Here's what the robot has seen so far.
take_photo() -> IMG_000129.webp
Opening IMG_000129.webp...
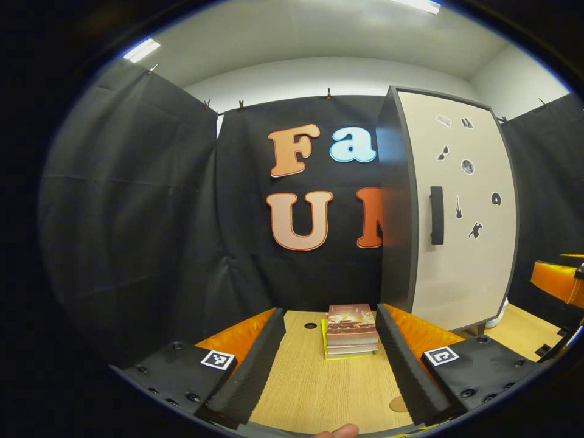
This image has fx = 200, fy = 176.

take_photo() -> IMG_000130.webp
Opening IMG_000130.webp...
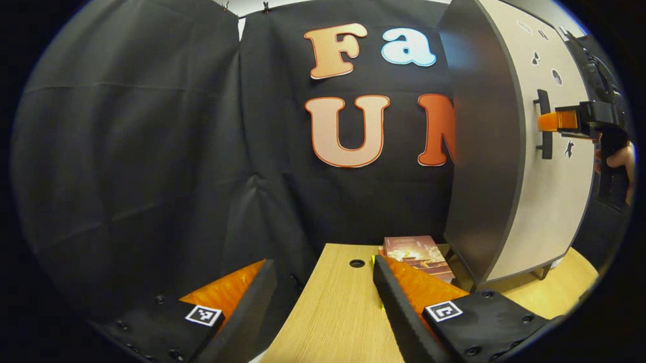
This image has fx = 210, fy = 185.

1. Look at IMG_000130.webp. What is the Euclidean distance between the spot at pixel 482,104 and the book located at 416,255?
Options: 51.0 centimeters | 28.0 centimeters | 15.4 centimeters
51.0 centimeters
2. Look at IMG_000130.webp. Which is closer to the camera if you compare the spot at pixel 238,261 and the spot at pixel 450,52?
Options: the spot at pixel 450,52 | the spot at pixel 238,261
the spot at pixel 450,52
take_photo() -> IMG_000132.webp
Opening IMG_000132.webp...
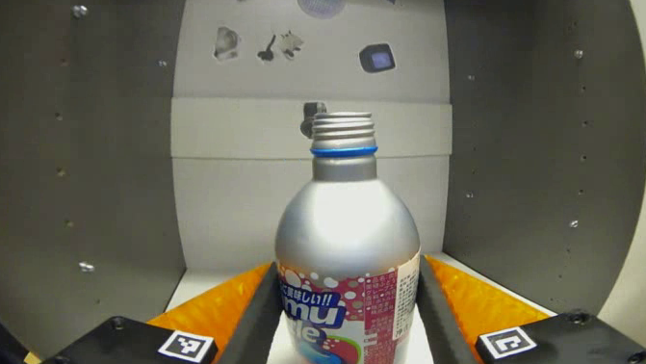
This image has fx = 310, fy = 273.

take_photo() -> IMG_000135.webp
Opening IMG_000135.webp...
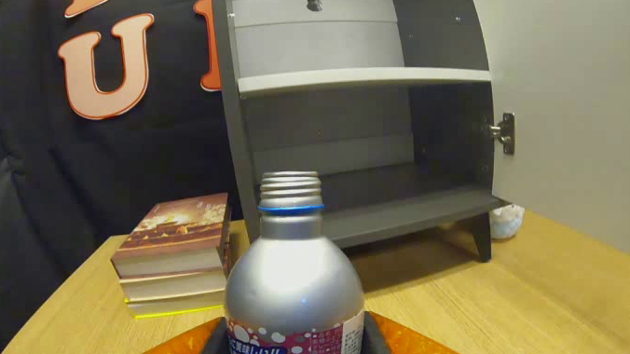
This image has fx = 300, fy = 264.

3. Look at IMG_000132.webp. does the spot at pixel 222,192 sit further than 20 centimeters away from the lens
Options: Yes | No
Yes
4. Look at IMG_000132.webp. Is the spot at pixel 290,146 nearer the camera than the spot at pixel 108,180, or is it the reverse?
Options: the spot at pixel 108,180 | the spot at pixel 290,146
the spot at pixel 108,180
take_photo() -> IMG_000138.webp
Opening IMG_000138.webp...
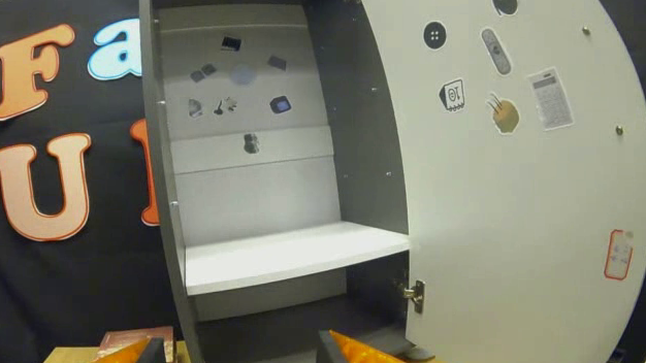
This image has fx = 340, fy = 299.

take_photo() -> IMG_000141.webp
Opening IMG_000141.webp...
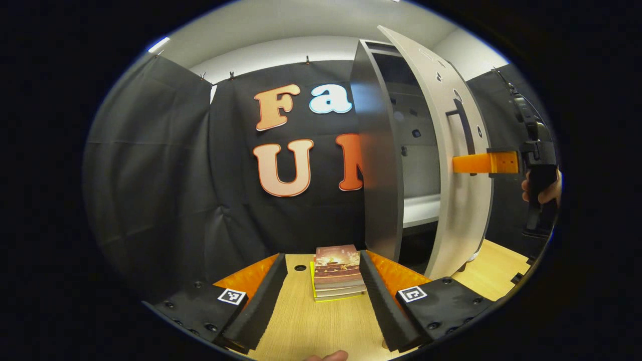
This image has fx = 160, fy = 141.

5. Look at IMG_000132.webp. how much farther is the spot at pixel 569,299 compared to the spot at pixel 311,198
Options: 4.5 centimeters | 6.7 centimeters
6.7 centimeters
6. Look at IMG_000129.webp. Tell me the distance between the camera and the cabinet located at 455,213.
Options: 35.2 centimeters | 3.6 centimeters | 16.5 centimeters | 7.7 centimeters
35.2 centimeters
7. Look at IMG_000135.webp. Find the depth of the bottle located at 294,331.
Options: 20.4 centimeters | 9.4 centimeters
9.4 centimeters
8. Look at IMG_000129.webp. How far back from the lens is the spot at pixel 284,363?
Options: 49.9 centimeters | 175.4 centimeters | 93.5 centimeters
49.9 centimeters
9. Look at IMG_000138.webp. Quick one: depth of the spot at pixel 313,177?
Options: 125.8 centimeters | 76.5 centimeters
76.5 centimeters
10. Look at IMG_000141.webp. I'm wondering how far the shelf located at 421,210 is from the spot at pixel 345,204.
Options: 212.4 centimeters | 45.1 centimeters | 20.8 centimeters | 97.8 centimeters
45.1 centimeters
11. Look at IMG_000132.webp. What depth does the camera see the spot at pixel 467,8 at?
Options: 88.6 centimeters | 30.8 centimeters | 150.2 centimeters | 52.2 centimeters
30.8 centimeters
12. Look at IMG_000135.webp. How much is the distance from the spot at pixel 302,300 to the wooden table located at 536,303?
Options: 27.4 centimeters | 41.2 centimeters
41.2 centimeters
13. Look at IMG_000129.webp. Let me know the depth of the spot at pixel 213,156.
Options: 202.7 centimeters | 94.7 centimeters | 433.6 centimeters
94.7 centimeters
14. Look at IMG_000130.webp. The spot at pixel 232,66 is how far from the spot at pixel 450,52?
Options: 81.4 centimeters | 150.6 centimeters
81.4 centimeters
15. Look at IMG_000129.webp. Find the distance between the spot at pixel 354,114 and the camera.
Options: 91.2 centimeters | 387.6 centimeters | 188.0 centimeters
91.2 centimeters
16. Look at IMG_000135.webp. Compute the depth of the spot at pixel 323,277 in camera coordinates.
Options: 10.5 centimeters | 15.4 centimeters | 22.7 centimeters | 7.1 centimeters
10.5 centimeters
